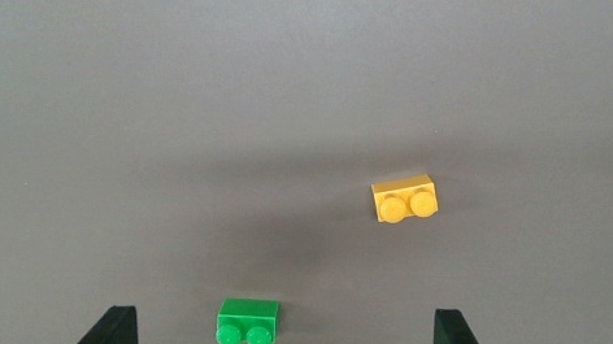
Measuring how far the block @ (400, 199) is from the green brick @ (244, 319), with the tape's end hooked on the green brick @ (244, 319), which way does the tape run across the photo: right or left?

right

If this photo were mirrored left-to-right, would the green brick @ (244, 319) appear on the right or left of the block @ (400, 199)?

right

